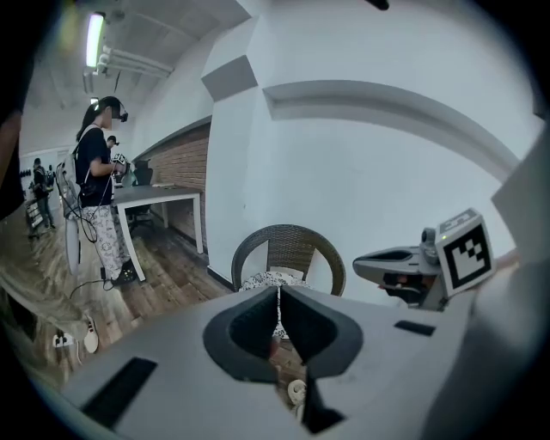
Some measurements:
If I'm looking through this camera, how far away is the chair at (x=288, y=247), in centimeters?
Roughly 76.1 cm
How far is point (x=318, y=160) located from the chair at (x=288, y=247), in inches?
Roughly 21.2 in
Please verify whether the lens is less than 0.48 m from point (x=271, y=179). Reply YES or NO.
NO
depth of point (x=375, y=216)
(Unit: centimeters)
Roughly 60.4 cm
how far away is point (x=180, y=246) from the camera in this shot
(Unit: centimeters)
Roughly 148.7 cm
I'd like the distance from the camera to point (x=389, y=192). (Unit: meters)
Roughly 0.547 m
